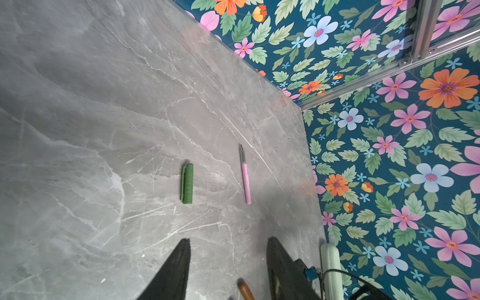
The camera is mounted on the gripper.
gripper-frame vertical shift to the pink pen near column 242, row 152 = down: 3.2 in
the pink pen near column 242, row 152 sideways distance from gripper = right: 1.2 in
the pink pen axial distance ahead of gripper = 10.8 in
